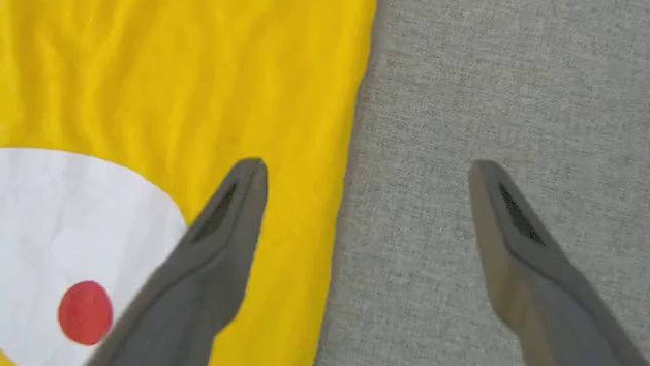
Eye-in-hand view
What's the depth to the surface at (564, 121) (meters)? Close to 0.192 m.
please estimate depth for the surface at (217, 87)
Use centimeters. Roughly 19.5 cm from the viewpoint.
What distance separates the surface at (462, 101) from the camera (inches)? The surface at (462, 101) sits about 7.6 in away.
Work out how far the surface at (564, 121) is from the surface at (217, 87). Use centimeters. Best guess: 13.5 cm.
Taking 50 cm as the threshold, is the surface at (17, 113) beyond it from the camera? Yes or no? No.
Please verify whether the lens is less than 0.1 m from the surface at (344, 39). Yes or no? No.
